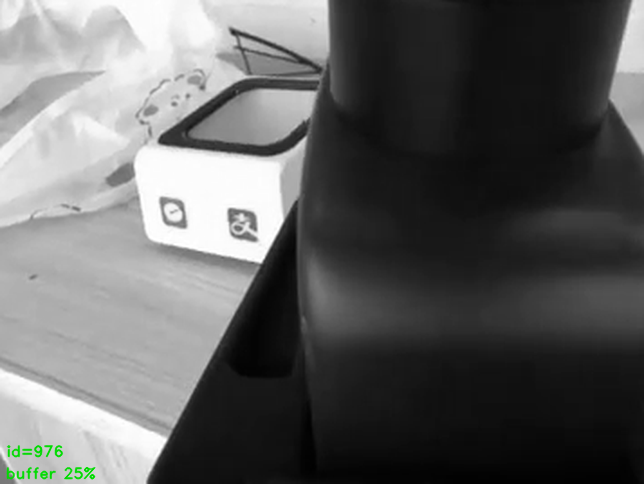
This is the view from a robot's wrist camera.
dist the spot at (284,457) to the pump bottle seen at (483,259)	36 mm.
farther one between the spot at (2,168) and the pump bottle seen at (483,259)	The spot at (2,168).
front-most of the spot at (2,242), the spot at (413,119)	The spot at (413,119).
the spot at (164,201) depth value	337 mm.
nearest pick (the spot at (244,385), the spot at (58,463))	The spot at (244,385).
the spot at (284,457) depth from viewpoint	73 mm.
